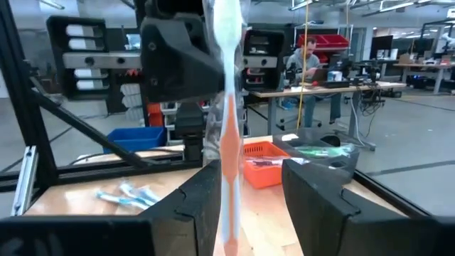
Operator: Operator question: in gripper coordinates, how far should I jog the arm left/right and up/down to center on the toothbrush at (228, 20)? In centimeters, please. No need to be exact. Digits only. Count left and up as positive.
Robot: 1, 7
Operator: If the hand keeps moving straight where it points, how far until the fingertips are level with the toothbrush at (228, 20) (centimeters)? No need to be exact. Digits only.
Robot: 3
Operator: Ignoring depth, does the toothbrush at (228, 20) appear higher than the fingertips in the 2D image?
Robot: yes
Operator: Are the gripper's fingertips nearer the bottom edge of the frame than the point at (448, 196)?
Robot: no
